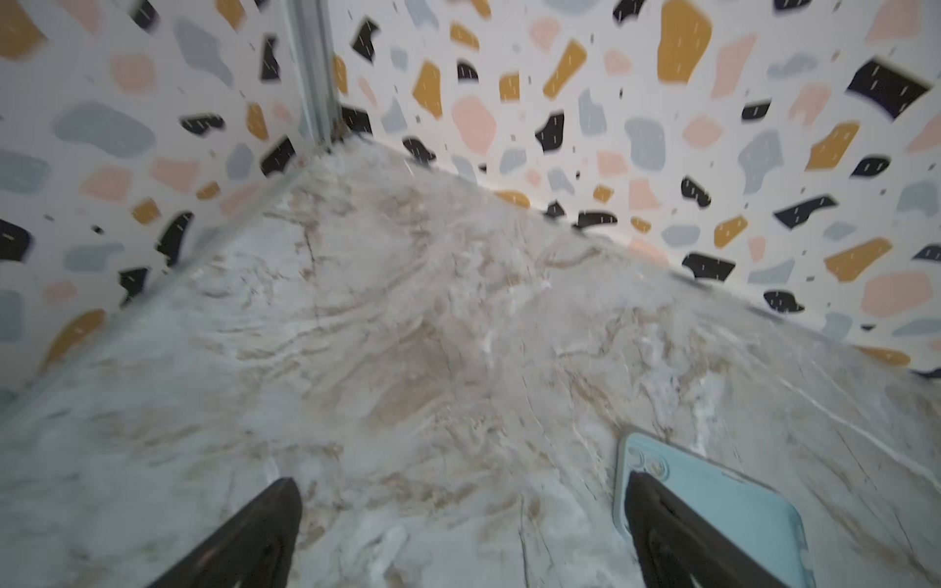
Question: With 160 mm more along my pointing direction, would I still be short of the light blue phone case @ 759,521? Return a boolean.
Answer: false

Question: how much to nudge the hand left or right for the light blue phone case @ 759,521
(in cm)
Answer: right by 23.3 cm

